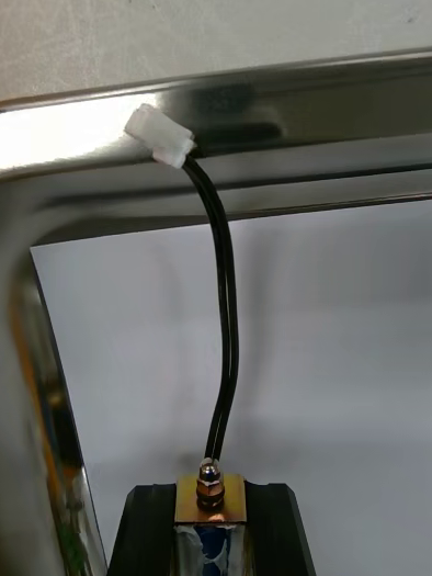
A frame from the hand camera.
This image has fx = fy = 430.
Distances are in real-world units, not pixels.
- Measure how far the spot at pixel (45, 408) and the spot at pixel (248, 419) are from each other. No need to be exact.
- About 5 cm.
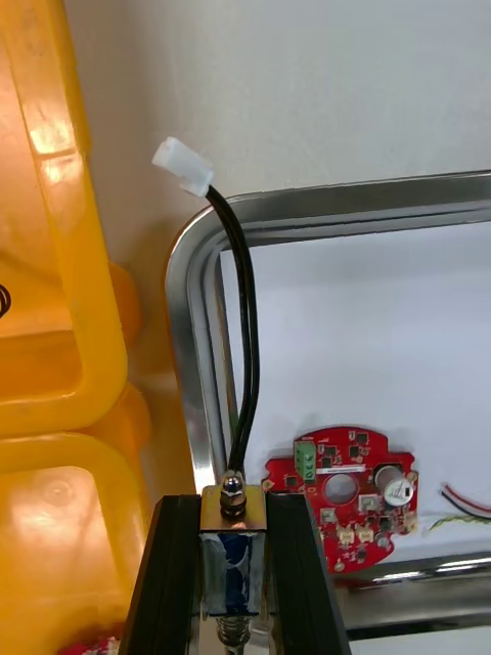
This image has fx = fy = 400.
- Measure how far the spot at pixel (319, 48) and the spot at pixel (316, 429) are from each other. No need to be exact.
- About 19 cm.
